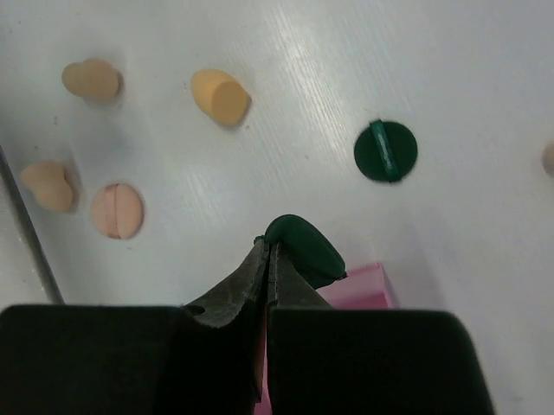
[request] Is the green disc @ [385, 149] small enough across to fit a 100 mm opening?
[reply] Yes
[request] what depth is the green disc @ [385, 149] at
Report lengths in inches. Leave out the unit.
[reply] 11.1
